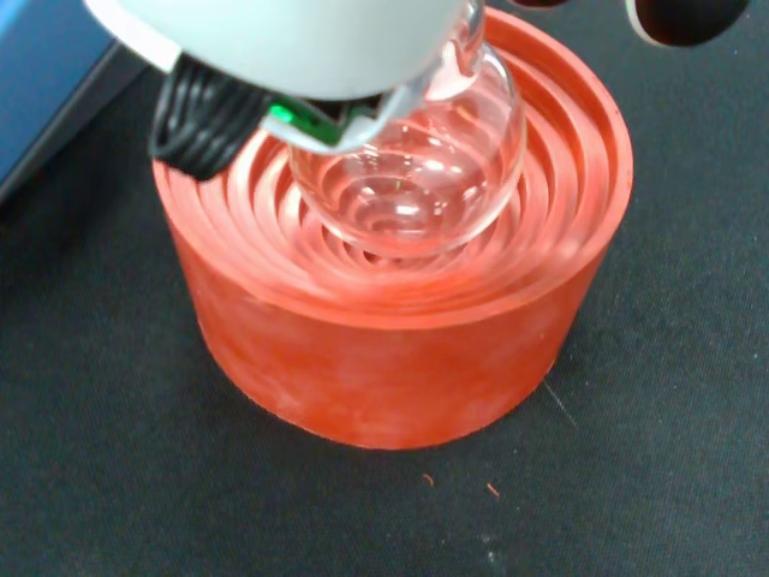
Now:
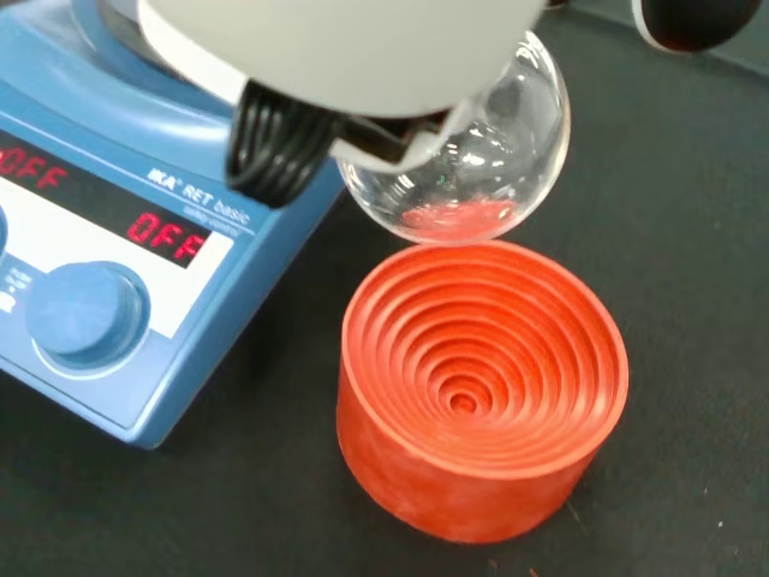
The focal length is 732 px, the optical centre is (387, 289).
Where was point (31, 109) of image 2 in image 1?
out of view
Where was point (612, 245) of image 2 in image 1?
[605, 42]
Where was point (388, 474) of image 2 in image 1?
[245, 346]
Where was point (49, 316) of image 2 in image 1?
out of view
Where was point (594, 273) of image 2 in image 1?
hidden
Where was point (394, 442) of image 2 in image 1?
[231, 283]
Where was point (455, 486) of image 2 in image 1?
[342, 350]
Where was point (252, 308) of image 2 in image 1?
[43, 117]
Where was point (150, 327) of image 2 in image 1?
out of view
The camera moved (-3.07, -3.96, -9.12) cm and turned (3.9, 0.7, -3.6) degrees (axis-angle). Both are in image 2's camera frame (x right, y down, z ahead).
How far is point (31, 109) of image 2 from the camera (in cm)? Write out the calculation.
Match in image 1: out of view, so can't triangulate
Estimated depth ≈ 28.0 cm
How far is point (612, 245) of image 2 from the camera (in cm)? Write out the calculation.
Match in image 1: (605, 42)
Lens distortion: small
With the camera's turn undone = (605, 42) rotated by (-3.9, -0.7, 3.6) degrees = (604, 111)
Parallax in y = 111 - 245 = -134 px
Pixels from centre = 111 - 289 = -178 px
Depth = (focal length · move down - pixels from centre · move ahead) / parallax = (732 · (-3.96) - (-178) · (-9.12)) / (-134) = (-2898.72 - 1623.36) / (-134) = -4522.08 / (-134) = 33.7 cm
